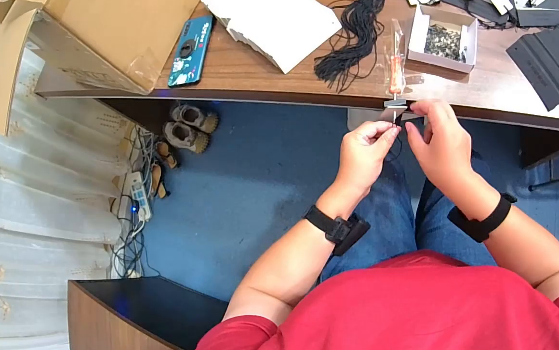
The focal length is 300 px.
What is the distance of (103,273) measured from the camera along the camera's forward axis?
1.21m

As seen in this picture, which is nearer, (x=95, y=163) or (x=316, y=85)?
(x=316, y=85)

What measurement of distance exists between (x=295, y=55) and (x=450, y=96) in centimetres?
24.9

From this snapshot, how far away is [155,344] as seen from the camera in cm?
61.9

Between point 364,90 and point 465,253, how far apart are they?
1.164 feet

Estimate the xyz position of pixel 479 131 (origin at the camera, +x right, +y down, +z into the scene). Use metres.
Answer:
(0.827, -0.164, 1.027)

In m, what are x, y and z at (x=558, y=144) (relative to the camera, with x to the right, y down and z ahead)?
(1.187, -0.091, 0.856)

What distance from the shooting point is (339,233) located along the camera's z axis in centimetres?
41.0

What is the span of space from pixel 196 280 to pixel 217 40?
1.05 metres

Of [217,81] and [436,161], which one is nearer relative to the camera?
[436,161]

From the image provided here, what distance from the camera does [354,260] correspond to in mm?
521

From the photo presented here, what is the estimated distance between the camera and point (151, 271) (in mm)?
1281

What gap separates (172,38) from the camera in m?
0.54

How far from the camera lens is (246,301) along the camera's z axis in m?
0.37

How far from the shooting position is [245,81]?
47.5cm

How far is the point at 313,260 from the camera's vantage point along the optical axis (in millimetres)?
404

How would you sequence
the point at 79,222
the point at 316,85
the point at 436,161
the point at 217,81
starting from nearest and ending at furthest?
the point at 436,161 → the point at 316,85 → the point at 217,81 → the point at 79,222

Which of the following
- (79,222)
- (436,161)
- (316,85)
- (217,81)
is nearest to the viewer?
(436,161)

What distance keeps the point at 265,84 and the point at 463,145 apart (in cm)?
31.2

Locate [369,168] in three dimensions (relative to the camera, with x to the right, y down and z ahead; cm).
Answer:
(12.2, -0.8, 39.4)

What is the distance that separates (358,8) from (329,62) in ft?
0.40

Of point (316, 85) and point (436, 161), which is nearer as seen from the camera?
point (436, 161)

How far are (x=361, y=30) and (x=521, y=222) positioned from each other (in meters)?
0.38
